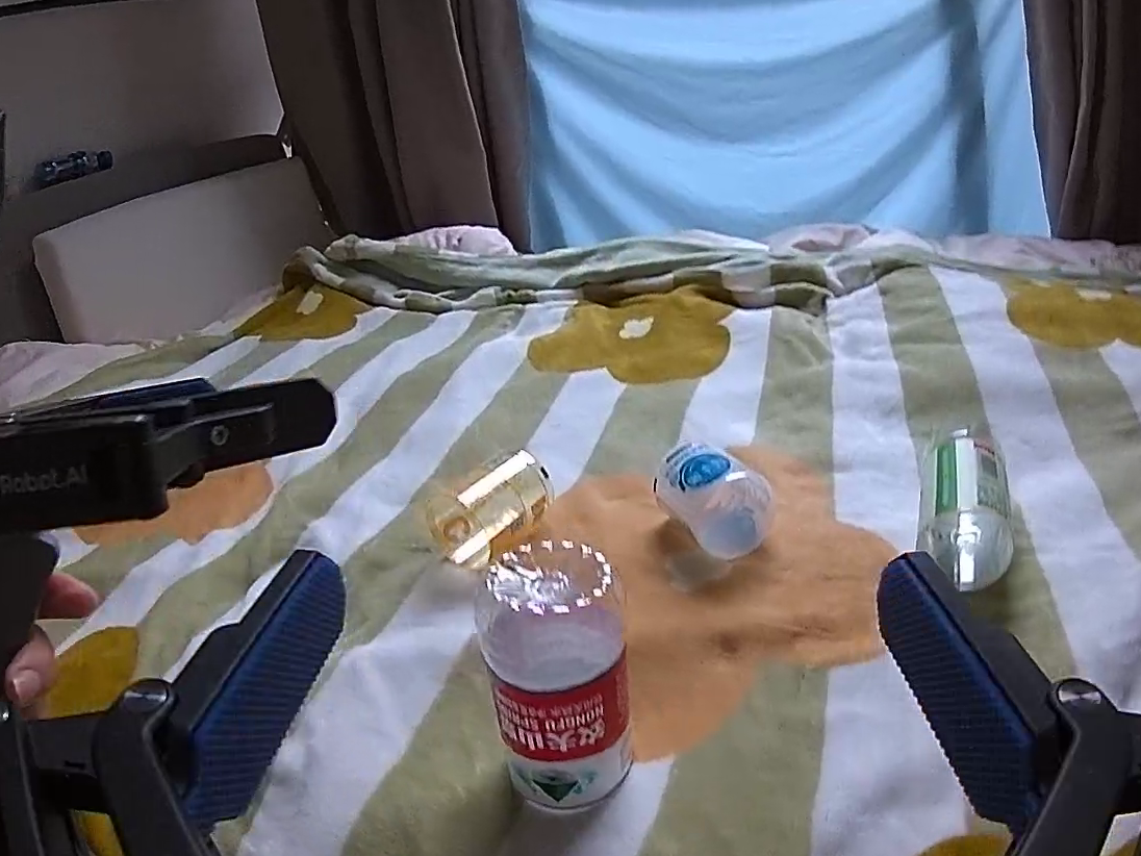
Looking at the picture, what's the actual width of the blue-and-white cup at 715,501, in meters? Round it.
0.06
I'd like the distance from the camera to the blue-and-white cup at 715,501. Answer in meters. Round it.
0.39
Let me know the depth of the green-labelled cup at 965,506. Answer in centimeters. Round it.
32
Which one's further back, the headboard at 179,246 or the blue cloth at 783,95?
blue cloth
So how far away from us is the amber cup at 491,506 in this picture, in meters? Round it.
0.42
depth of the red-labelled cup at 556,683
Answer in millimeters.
229
